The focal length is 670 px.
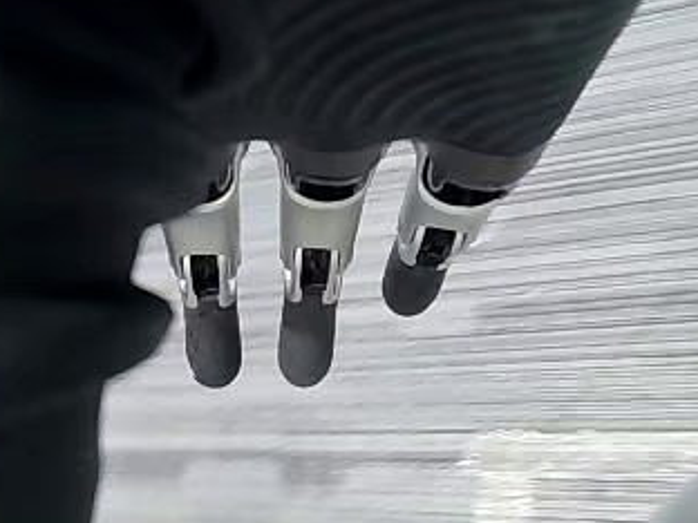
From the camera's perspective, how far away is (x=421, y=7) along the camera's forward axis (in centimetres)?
7.3

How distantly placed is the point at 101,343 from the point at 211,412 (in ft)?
2.074

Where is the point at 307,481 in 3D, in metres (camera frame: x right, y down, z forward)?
(-0.037, 0.202, 0.596)

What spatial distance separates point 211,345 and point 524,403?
444 mm

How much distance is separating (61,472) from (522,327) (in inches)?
21.84

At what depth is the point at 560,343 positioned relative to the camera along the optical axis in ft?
1.861

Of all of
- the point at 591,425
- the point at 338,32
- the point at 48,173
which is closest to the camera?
the point at 48,173

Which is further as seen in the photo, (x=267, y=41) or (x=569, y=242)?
(x=569, y=242)

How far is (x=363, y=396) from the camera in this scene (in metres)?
0.609

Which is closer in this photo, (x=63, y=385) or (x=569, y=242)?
(x=63, y=385)

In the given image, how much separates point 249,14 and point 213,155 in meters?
0.016

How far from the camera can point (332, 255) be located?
149 millimetres

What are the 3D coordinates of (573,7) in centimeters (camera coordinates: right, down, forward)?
(2.2, -2.5, 7.8)

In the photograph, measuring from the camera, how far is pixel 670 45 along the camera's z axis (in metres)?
0.630

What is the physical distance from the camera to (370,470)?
0.580m

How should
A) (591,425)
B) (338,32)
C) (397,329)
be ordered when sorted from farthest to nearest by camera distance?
(397,329) > (591,425) > (338,32)

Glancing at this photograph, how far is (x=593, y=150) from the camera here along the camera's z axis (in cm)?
62.0

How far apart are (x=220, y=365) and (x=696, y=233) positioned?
497 millimetres

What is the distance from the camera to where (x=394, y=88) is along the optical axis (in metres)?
0.086

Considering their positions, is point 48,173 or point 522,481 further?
point 522,481

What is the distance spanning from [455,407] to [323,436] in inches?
4.85

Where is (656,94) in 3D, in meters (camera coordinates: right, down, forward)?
(0.247, -0.129, 0.619)

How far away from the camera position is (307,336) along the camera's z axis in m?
0.170
